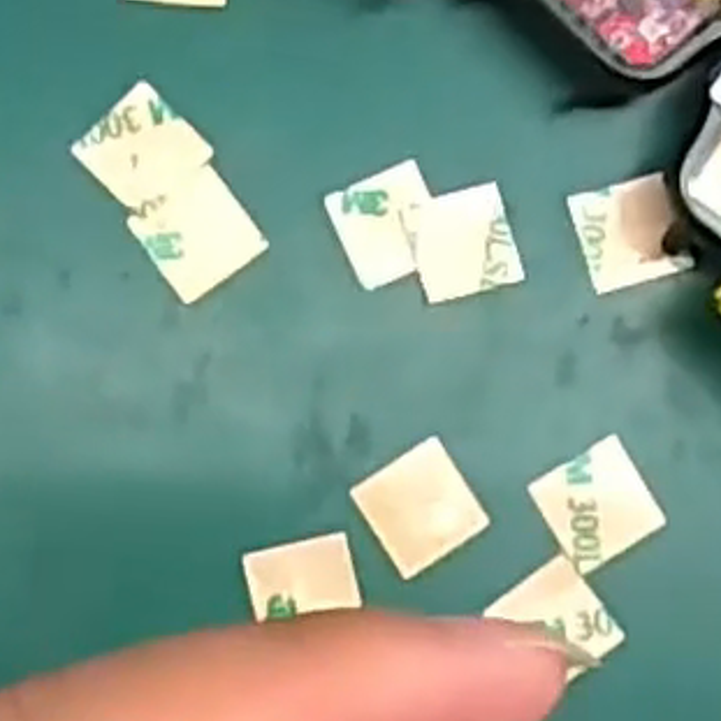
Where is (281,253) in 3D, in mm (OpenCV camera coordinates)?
(-12, -16, 221)

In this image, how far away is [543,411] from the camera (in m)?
0.225

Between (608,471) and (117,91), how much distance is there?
3.59 inches

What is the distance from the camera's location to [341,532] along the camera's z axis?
0.219m

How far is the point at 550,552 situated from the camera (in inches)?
8.80

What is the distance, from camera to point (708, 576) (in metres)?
0.228

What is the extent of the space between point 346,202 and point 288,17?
0.096 ft

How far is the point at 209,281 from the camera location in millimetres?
219

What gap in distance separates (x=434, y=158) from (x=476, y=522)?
0.177 ft

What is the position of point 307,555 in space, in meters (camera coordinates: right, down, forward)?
(-0.008, 0.028, 0.217)

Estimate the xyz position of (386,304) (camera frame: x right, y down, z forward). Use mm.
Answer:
(4, -8, 223)

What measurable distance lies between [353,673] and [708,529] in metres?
0.125

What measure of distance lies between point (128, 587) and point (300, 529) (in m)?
0.026

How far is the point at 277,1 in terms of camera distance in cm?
22.5

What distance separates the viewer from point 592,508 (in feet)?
0.739

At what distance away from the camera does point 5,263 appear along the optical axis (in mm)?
214

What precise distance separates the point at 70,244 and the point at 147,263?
0.038 feet

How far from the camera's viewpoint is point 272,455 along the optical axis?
218 mm
